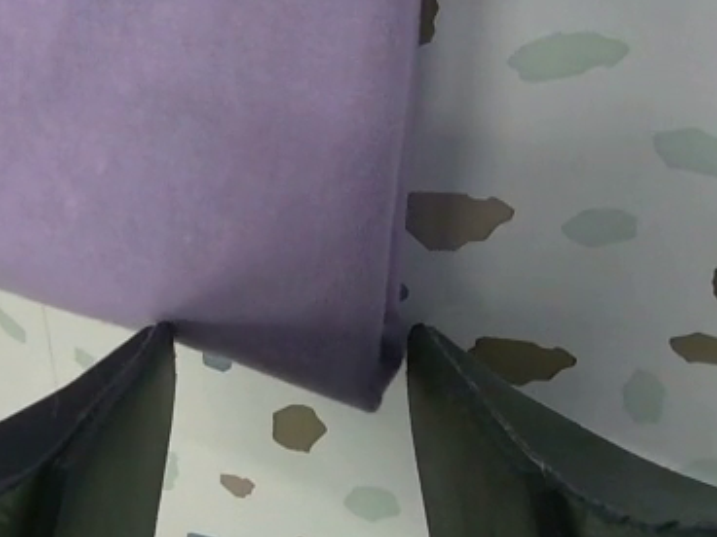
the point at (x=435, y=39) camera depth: 12 centimeters.
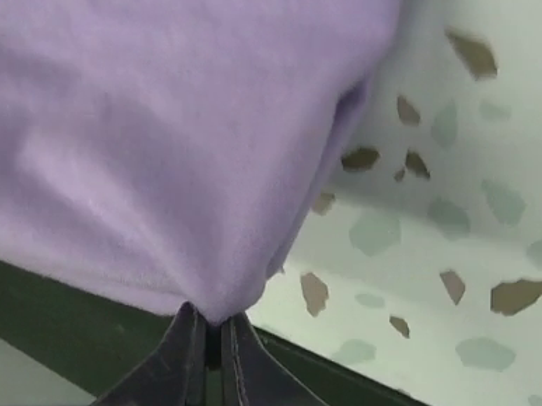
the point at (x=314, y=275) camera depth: 22 centimeters.
